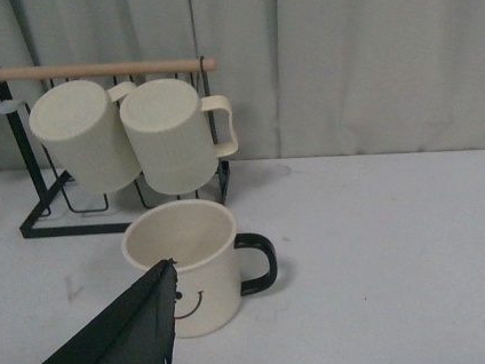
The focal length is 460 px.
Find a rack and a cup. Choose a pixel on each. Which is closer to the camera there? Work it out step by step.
Rack: at (195, 68), depth: about 48.1 cm
Cup: at (192, 234), depth: about 42.8 cm
Comparison: 42.8 < 48.1
Answer: cup
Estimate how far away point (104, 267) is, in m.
0.473
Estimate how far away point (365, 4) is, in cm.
51.7
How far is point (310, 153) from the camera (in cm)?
65.1
